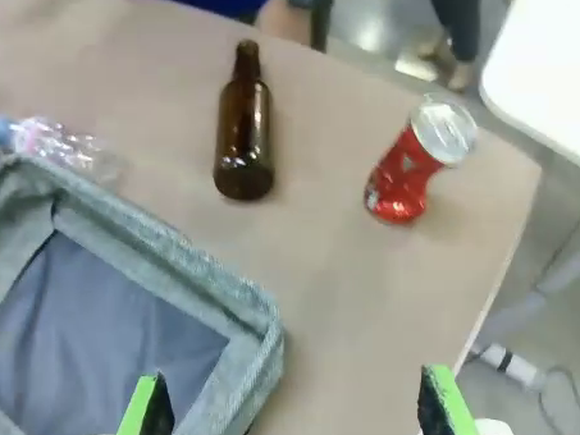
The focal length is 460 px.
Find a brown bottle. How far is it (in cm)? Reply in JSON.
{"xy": [245, 166], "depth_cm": 37.6}
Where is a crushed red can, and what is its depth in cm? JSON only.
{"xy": [438, 137], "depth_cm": 29.9}
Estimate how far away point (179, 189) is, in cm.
42.5
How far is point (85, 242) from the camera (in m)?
0.387
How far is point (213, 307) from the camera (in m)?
0.351
